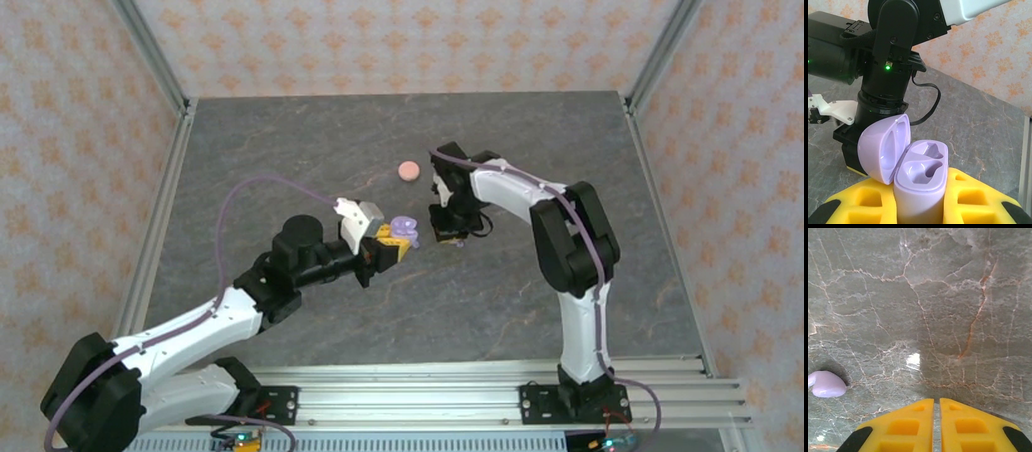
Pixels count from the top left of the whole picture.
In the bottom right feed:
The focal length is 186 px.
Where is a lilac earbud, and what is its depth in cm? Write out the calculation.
Pixel: (823, 384)
Endpoints: (822, 370), (822, 397)
Apparent span = 397 - 370 = 27 px
Real span ≈ 1.4 cm
Distance from the camera = focal length × real span / apparent span = 186 × 1.4 / 27 = 9.6 cm
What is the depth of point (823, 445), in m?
0.14
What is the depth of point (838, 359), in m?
0.10
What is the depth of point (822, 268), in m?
0.08
